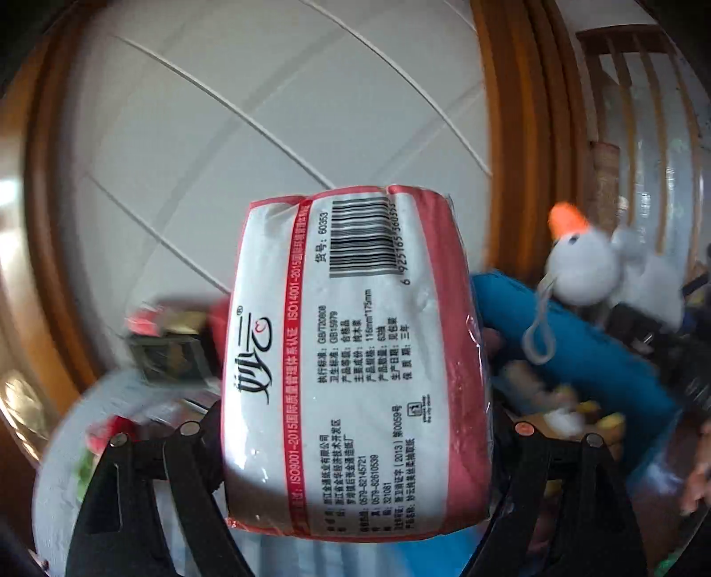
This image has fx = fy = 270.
The camera sees point [494, 187] at a depth of 712 mm.
The camera sees point [371, 179] at a depth of 716 mm.
The camera sees point [145, 286] at a depth of 677 mm.
The camera sees point [481, 147] at a depth of 728 mm.
The camera sees point [299, 185] at a depth of 685 mm.
The camera sees point [584, 364] at a depth of 354 mm.
The picture puts point [392, 88] at a depth of 614 mm.
